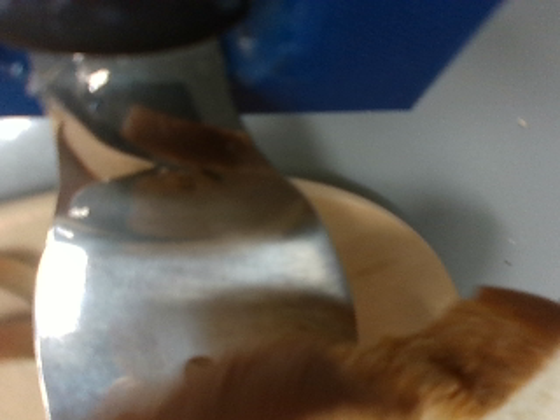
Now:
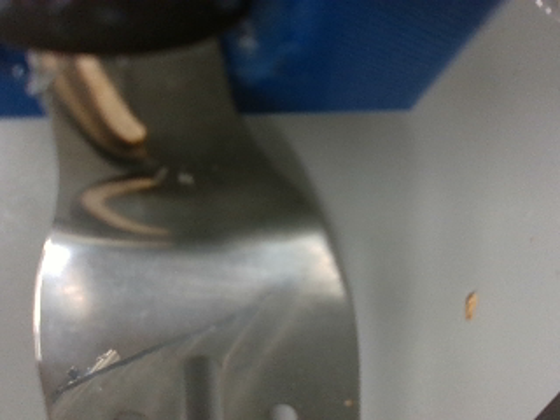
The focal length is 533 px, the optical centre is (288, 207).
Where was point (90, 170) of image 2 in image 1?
moved
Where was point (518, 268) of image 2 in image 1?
out of view
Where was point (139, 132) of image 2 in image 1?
moved
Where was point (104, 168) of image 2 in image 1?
moved
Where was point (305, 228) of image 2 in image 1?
moved
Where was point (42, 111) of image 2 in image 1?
moved
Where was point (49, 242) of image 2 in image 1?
moved
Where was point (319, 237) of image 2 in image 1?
moved
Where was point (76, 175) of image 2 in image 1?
moved
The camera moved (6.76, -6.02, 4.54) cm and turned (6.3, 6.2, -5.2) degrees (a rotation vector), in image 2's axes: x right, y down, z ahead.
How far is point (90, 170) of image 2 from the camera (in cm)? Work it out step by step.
Match in image 1: it moved, so can't triangulate
Depth by eye: about 7.8 cm
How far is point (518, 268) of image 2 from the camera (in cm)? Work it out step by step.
Match in image 1: out of view, so can't triangulate
Depth by eye: about 12.1 cm
